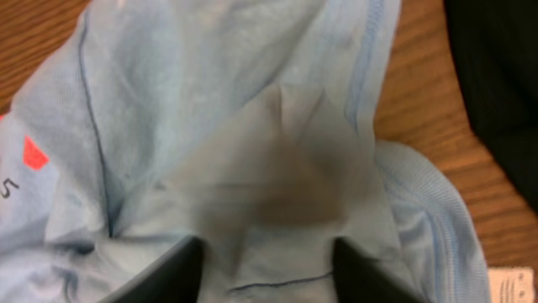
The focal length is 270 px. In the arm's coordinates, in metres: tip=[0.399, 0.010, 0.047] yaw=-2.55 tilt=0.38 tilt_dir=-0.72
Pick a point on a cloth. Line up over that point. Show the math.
Cloth: at (186, 126)
Spot straight below the gripper: (273, 221)
Gap right in the picture: about -0.043 m
Gap up in the picture: about 0.043 m
Picture right, in the arm's axes = (cos(yaw), sin(yaw)) = (cos(-2.55), sin(-2.55)) = (-0.830, -0.558)
Picture up, in the arm's axes = (-sin(yaw), cos(yaw)) = (0.558, -0.830)
Move = gap right * picture right + gap up * picture up = -0.043 * (-0.830, -0.558) + 0.043 * (0.558, -0.830) = (0.060, -0.012) m
Goal = tip + move = (0.399, 0.010) + (0.060, -0.012) = (0.459, -0.002) m
Length of the move = sqrt(0.060^2 + (-0.012)^2) = 0.061 m
Lined up before moving (within 0.02 m)? 0.061 >= 0.02, so no
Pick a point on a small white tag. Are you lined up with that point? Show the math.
Small white tag: at (510, 280)
Spot straight below the gripper: (273, 221)
Gap right in the picture: about 0.118 m
Gap up in the picture: about -0.032 m
Picture right, in the arm's axes = (cos(yaw), sin(yaw)) = (cos(-2.55), sin(-2.55)) = (-0.830, -0.558)
Picture up, in the arm's axes = (-sin(yaw), cos(yaw)) = (0.558, -0.830)
Move = gap right * picture right + gap up * picture up = 0.118 * (-0.830, -0.558) + (-0.032) * (0.558, -0.830) = (-0.116, -0.039) m
Goal = tip + move = (0.399, 0.010) + (-0.116, -0.039) = (0.283, -0.029) m
Length of the move = sqrt((-0.116)^2 + (-0.039)^2) = 0.122 m
Lined up (within 0.02 m)? 0.122 >= 0.02, so no
